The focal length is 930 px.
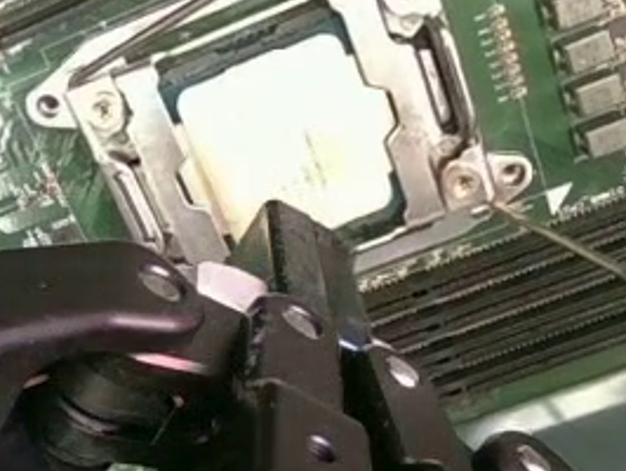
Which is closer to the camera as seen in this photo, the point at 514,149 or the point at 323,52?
the point at 323,52

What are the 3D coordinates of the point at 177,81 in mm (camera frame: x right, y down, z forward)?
(-30, -34, 209)

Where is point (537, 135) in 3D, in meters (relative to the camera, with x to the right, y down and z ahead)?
(0.052, -0.023, 0.228)

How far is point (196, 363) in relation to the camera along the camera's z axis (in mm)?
114

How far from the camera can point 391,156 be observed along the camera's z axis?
0.218m

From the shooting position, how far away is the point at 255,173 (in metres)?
0.216

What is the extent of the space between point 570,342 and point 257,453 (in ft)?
0.578

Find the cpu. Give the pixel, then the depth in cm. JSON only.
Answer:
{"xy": [285, 133], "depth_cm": 21.3}

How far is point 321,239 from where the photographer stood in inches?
6.35

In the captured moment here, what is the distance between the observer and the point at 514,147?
22.8cm

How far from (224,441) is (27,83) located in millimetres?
139

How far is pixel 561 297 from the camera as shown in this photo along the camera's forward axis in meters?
0.243

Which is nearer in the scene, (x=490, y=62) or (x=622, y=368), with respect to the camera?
(x=490, y=62)

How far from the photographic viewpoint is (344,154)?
0.711 feet

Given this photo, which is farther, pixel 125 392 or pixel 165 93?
pixel 165 93

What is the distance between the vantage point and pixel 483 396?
0.826ft

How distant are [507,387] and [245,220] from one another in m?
0.086

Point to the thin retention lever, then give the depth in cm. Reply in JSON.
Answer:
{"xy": [610, 257], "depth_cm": 23.8}

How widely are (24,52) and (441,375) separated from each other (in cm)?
13.1
